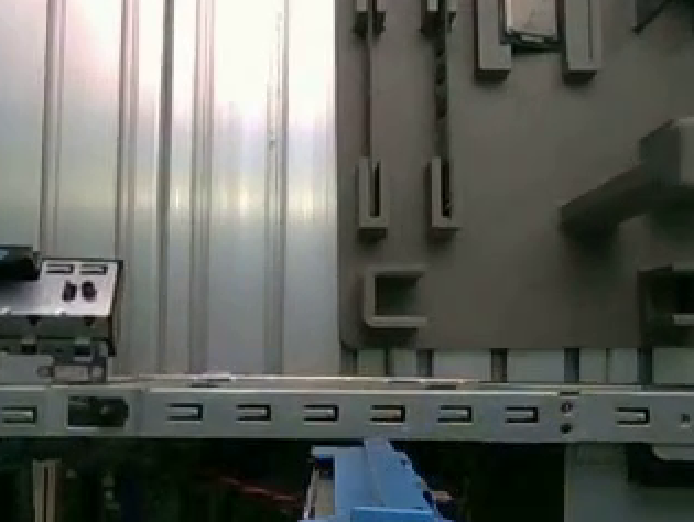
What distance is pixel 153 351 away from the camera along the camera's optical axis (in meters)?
0.450

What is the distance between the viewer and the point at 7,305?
1.037 ft

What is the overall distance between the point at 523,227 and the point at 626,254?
5.7cm

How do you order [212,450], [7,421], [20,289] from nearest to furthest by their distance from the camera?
[7,421]
[20,289]
[212,450]

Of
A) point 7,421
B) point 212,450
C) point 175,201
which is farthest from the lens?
point 175,201

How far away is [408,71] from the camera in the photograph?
0.468 metres

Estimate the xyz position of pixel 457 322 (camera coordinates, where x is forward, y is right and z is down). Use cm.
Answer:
(45.5, 5.7, 3.2)

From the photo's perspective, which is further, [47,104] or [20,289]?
[47,104]

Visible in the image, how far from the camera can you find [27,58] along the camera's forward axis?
464 millimetres

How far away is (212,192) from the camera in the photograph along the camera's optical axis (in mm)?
462

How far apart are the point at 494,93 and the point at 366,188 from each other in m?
0.092

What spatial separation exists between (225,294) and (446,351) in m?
0.119

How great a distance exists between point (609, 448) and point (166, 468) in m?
0.223

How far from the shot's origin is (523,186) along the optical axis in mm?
466

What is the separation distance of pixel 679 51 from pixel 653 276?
126 millimetres

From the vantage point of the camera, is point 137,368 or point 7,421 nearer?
point 7,421

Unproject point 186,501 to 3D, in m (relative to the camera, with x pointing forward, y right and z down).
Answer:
(0.424, -0.080, 0.120)

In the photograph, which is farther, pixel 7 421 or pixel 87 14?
pixel 87 14

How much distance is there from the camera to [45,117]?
0.461 m

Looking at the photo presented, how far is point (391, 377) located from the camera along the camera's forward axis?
0.455 metres

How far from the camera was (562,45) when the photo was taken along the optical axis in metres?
0.472

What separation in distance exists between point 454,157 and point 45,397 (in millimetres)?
262

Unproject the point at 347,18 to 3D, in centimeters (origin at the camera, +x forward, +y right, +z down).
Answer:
(47.2, 0.0, -12.8)
